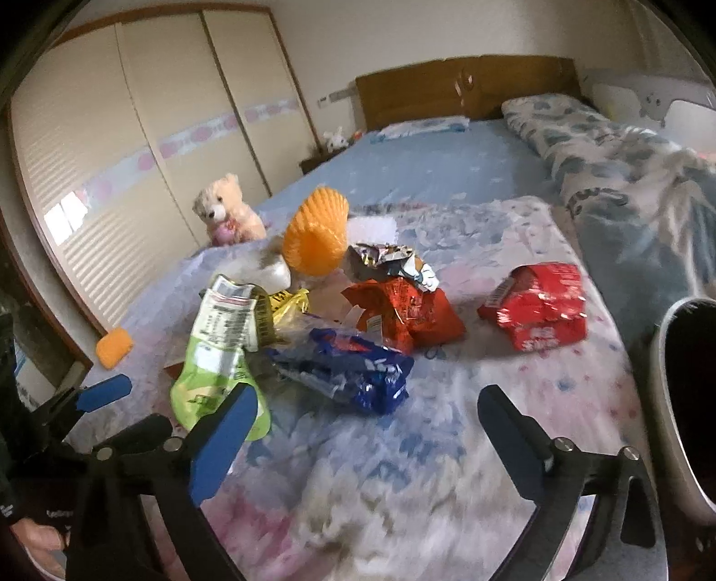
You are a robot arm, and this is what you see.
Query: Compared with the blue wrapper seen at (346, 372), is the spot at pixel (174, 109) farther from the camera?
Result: yes
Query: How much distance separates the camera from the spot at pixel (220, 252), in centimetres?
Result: approx. 56.0 cm
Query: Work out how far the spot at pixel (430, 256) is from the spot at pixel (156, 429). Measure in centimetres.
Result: approx. 29.3 cm
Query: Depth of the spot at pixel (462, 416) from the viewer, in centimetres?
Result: approx. 14.9 cm
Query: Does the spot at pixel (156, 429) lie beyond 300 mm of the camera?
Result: no
